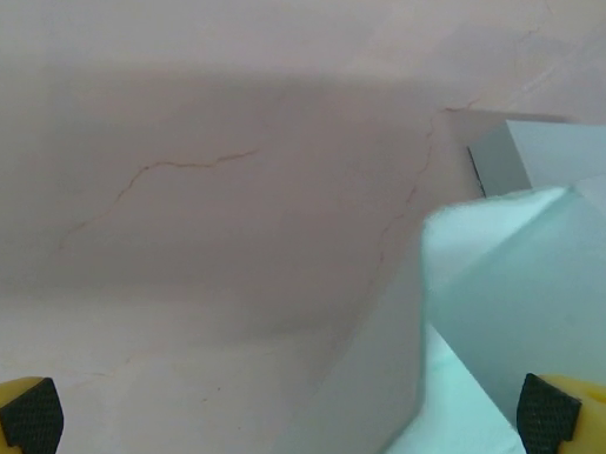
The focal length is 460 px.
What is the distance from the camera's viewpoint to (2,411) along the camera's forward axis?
0.244 feet

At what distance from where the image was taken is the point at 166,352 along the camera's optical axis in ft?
0.75

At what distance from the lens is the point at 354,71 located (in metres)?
0.36

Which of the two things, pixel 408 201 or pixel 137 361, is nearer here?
pixel 137 361

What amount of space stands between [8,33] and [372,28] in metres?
0.27

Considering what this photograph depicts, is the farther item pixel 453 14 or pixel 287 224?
pixel 453 14

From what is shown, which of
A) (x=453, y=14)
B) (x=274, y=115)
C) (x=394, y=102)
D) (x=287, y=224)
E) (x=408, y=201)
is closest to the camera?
(x=287, y=224)

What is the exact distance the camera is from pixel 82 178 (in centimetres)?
23.9

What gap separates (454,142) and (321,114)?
0.400 ft

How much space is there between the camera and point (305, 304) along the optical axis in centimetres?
27.1

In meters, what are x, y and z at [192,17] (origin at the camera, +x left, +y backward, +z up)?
(0.075, -0.308, 0.142)

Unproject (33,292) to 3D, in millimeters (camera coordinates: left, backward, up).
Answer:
(127, -211, -31)

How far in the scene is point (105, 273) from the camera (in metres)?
0.23

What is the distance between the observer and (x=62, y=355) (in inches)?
8.14

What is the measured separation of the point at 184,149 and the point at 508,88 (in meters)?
0.33

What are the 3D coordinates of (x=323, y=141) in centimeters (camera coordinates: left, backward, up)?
(-1.4, -32.0, 5.9)

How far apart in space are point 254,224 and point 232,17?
0.511 ft

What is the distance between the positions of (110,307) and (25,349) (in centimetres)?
4.0

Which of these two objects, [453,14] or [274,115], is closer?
[274,115]

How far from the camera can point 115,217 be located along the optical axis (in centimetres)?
23.9

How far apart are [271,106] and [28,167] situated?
153 millimetres

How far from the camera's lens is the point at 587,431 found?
0.08 meters

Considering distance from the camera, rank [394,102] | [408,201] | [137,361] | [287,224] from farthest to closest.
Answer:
[394,102], [408,201], [287,224], [137,361]
